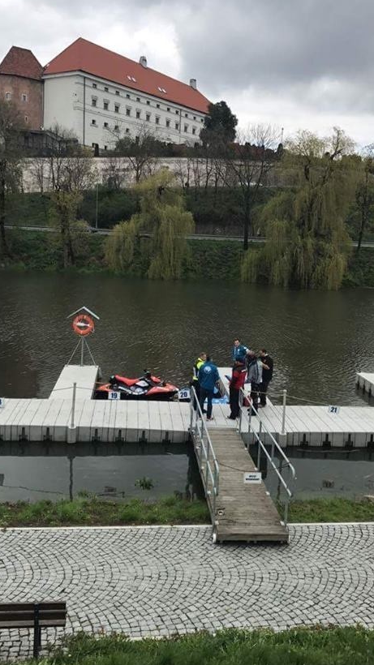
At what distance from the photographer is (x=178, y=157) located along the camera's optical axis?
7690cm

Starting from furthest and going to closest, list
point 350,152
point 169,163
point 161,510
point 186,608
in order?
point 169,163 → point 350,152 → point 161,510 → point 186,608

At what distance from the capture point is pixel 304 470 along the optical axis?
43.4 ft

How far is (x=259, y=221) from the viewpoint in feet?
157

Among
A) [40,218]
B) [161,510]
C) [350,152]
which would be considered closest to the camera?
[161,510]

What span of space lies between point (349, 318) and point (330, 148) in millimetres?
19472

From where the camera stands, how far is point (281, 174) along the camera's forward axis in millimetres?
46951

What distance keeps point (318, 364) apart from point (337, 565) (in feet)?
50.1

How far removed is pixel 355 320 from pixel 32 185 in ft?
180

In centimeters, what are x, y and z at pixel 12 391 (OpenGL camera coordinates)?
(-561, -189, -1824)

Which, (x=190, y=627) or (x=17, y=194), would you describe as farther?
(x=17, y=194)

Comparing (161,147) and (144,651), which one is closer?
(144,651)

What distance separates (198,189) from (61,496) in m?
63.9

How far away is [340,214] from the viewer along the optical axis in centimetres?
4606

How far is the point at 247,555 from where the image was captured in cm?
855

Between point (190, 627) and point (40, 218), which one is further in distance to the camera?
point (40, 218)

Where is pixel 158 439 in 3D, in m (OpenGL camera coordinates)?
(-0.71, -2.67, -14.17)

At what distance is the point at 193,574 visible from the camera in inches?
310

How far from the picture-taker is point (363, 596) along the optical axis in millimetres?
7503

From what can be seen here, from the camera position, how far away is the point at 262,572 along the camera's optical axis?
805 centimetres

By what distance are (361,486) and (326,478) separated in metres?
0.76

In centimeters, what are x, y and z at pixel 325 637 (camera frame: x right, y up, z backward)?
(150, -330, -622)

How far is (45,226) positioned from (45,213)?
4619mm
